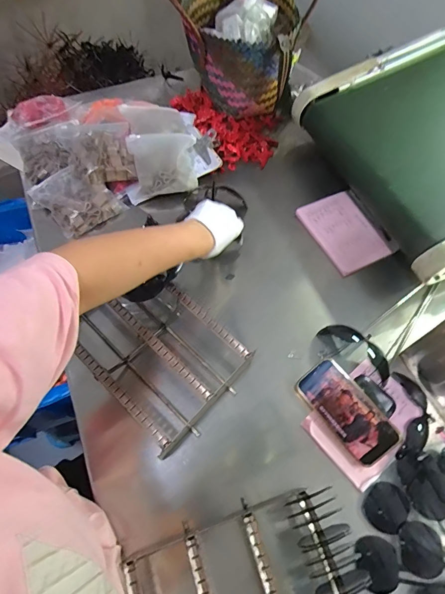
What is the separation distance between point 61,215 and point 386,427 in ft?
2.265

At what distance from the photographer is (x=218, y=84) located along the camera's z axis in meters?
0.840

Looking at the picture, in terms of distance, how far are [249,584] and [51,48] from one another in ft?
5.584

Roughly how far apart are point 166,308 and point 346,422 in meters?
0.388

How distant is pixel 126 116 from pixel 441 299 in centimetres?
75.0

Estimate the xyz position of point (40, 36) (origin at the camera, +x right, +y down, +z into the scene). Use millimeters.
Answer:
(-648, -926, 1295)

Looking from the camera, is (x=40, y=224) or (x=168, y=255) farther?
(x=40, y=224)

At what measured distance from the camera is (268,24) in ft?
2.521

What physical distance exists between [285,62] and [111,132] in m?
0.399

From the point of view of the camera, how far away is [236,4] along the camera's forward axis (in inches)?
30.75

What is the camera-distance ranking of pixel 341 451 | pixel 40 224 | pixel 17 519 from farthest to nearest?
pixel 40 224
pixel 341 451
pixel 17 519

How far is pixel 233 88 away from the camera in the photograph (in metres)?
0.841

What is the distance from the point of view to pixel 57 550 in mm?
289

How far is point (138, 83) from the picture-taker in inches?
37.77

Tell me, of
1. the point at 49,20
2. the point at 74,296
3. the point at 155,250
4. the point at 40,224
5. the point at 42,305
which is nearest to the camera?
the point at 42,305

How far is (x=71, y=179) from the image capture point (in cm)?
74.3

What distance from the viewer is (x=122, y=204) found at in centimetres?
77.4

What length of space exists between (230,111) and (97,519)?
0.872 metres

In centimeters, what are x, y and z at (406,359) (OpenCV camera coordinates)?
(31.6, 10.7, 62.6)

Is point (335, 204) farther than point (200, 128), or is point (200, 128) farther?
point (200, 128)

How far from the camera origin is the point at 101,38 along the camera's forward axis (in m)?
1.448

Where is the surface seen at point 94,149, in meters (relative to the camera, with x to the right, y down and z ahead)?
(-0.263, -0.303, 0.751)

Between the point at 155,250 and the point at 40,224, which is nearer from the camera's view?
the point at 155,250
